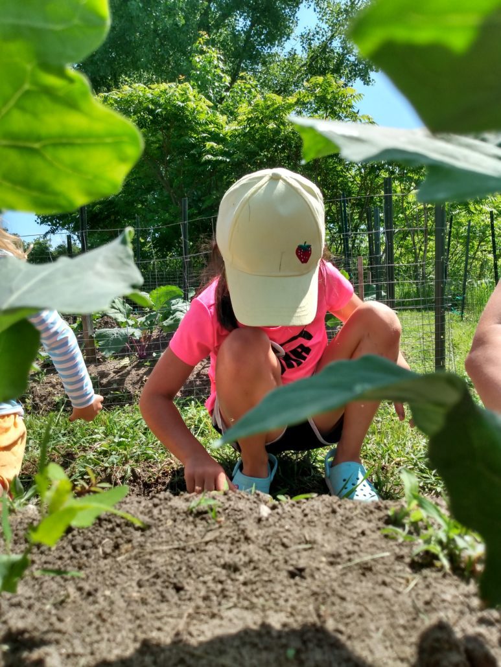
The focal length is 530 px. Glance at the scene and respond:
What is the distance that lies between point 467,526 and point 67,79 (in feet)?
1.78

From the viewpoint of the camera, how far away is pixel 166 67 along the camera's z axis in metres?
14.2

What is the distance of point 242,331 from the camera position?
1.67 metres

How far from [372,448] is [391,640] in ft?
4.98

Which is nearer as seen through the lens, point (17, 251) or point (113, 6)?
point (17, 251)

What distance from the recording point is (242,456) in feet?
5.49

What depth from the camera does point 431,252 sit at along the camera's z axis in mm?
10805

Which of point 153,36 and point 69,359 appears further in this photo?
point 153,36

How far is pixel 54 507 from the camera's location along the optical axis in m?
0.55

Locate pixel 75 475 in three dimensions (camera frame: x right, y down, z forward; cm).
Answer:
(-65, 53, 197)

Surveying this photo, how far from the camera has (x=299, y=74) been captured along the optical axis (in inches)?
600

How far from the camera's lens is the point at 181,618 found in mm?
661

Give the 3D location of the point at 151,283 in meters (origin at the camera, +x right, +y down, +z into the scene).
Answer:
(-1.35, -0.69, 7.23)

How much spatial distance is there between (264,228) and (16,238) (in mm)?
1382

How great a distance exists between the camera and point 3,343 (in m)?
0.55

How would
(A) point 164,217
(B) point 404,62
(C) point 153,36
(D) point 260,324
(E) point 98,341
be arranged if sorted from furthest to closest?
(C) point 153,36 > (A) point 164,217 > (E) point 98,341 > (D) point 260,324 > (B) point 404,62

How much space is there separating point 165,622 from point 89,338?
3384 mm

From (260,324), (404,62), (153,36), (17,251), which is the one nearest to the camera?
(404,62)

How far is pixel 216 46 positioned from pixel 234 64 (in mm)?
778

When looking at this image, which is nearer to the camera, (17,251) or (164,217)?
(17,251)

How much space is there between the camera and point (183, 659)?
577 millimetres

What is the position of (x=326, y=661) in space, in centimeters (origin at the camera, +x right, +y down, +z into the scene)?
(8, 35, 56)

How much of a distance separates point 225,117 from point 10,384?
1157cm
